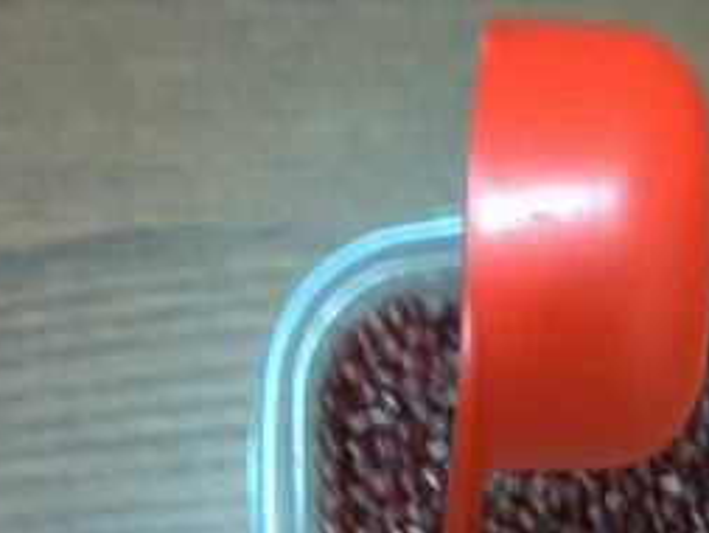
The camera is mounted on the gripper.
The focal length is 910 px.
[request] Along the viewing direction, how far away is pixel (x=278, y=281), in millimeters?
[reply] I'd say 289 millimeters.
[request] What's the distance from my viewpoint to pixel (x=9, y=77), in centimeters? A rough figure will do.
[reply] Maybe 32 centimeters.
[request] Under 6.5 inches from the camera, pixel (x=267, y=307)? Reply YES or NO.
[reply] NO
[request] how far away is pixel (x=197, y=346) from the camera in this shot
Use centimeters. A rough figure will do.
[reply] Maybe 29 centimeters.
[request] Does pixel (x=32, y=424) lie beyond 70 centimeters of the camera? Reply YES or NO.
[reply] NO
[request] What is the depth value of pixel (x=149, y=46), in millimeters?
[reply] Close to 315 millimeters.
